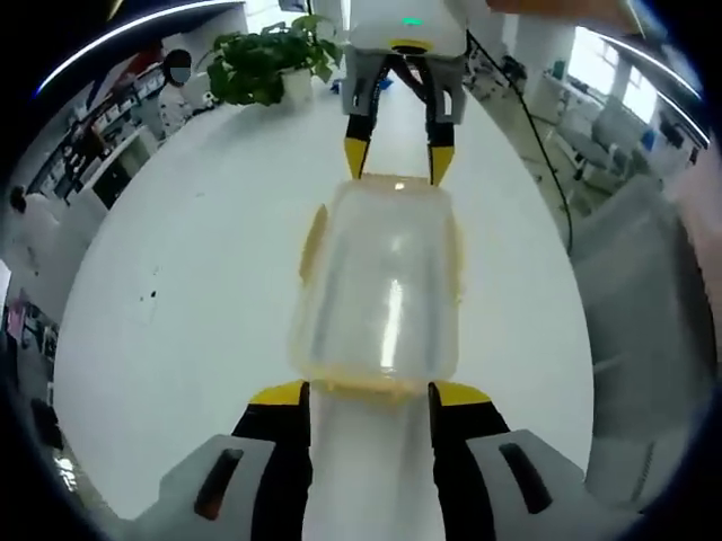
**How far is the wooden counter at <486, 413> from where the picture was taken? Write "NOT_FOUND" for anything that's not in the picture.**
NOT_FOUND

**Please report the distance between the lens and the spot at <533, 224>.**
Looks like 27.7 centimeters.

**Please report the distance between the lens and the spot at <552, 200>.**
About 135.6 centimeters from the camera.

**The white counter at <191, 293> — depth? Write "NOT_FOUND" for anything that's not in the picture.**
About 24.6 centimeters.

